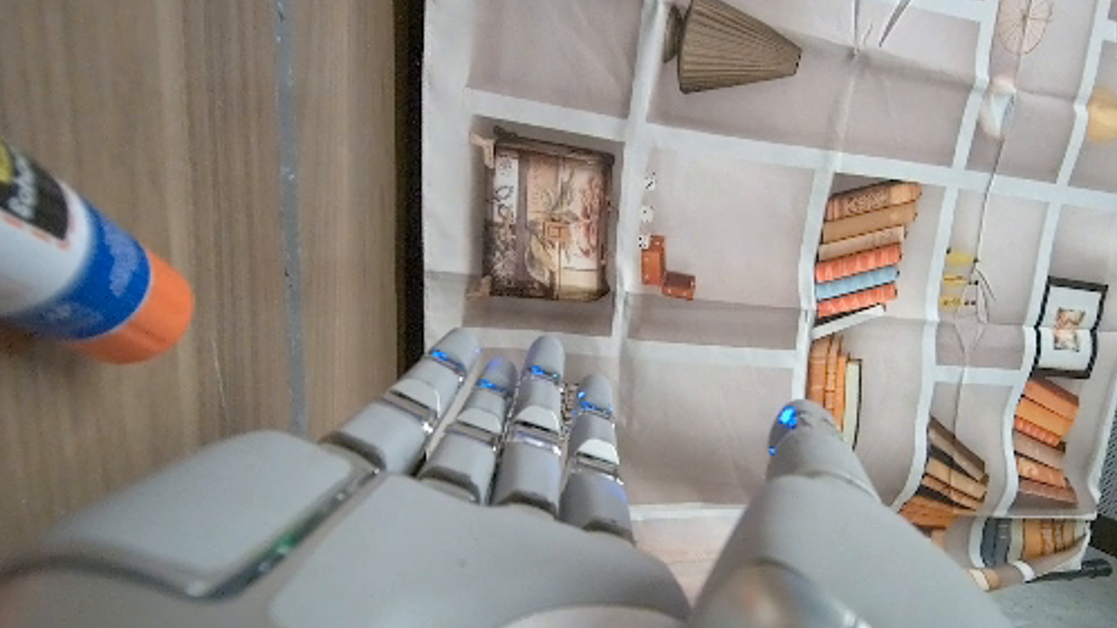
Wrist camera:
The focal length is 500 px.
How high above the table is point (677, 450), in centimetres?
28.4
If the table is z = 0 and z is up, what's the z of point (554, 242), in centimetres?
13.9
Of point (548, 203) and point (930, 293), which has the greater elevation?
point (930, 293)
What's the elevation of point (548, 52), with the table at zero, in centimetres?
12.5
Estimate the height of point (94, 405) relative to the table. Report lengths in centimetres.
0.0
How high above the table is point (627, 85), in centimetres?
19.7
